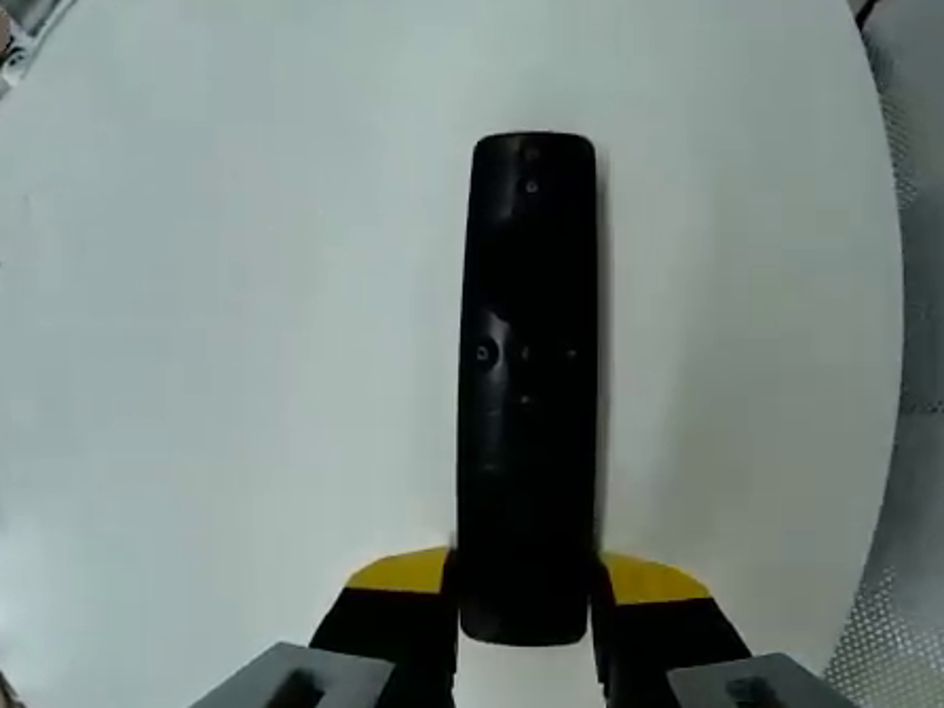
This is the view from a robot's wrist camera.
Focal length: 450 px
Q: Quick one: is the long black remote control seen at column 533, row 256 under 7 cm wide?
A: yep
